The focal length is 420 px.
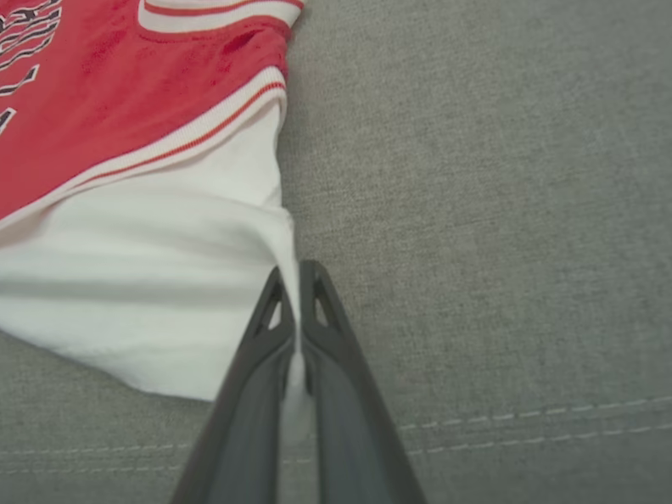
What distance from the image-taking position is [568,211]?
139 mm

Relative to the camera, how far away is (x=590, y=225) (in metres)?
0.14

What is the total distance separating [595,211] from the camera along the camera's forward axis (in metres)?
0.14

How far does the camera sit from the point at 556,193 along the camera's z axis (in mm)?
140
